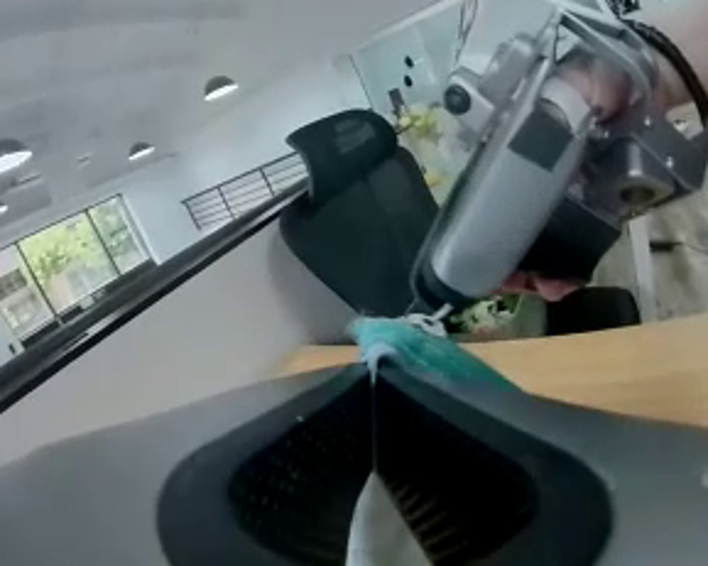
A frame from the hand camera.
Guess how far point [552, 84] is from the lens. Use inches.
I'd estimate 4.9 inches.

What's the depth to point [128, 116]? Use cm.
The depth is 540.6 centimeters.

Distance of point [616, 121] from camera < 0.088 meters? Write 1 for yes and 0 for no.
0

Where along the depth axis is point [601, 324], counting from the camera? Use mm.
854 millimeters or so.

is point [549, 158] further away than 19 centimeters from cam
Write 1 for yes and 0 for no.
0

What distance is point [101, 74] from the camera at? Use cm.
Its depth is about 448.3 centimeters.

